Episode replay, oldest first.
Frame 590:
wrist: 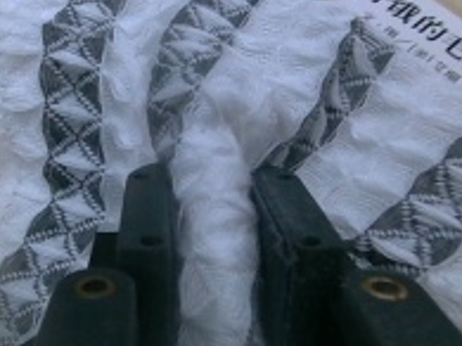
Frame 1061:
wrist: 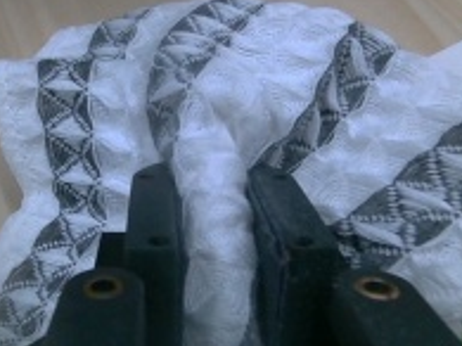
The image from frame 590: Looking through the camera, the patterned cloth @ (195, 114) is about 3.9 inches away.
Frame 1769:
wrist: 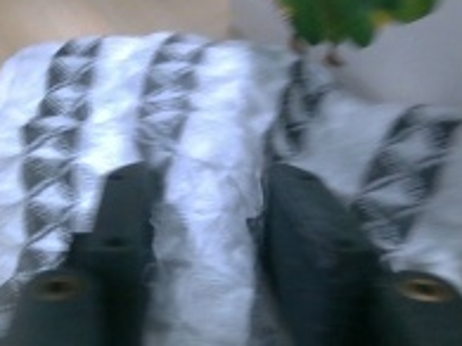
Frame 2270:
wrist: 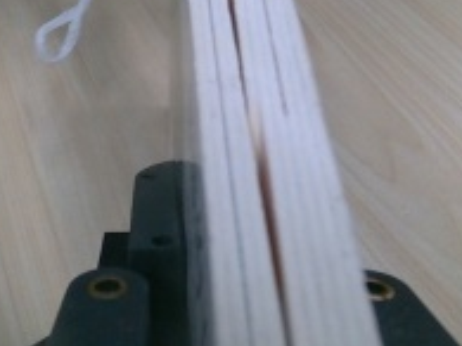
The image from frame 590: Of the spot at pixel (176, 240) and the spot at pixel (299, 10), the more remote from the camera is the spot at pixel (299, 10).
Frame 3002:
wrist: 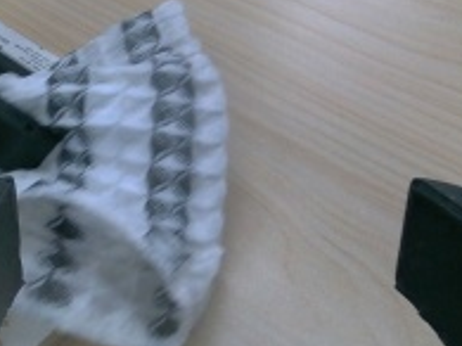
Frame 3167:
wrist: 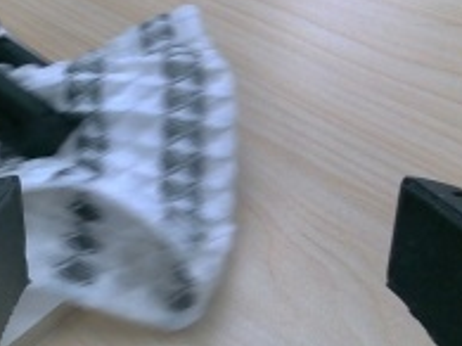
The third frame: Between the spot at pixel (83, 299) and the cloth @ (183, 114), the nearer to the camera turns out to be the spot at pixel (83, 299).
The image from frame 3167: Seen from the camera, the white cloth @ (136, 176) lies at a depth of 6.6 inches.
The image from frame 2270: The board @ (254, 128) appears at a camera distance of 2.8 inches.
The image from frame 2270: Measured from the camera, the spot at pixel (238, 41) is 3.2 inches away.
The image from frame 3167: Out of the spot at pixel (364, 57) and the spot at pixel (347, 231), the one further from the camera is the spot at pixel (364, 57).
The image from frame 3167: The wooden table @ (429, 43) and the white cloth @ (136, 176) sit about 6.2 inches from each other.
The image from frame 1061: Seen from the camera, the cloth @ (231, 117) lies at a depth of 3.7 inches.
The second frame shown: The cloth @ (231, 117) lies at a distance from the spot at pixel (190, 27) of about 1.0 inches.
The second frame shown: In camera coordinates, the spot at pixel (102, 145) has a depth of 3.8 inches.
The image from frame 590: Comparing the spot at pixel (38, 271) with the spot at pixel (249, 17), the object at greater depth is the spot at pixel (249, 17).
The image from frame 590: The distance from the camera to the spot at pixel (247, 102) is 4.0 inches.
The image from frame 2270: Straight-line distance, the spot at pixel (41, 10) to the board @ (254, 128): 9.9 inches.
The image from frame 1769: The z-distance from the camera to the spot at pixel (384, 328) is 2.5 inches.
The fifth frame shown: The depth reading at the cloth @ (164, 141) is 6.3 inches.
